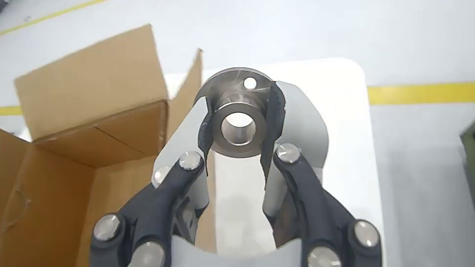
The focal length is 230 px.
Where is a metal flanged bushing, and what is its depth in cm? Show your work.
Pixel: (238, 92)
Edges: (225, 155), (236, 68)
Size in pixels = sqrt((236 - 225)**2 + (155 - 68)**2) = 88 px
True size ~ 5.1 cm
Depth = focal length * true size / size in pixels = 230 * 5.1 / 88 = 13.3 cm
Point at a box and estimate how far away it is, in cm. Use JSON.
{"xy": [19, 207], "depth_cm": 36.7}
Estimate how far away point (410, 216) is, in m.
0.776
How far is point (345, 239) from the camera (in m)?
0.066
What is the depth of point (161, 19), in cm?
199.9
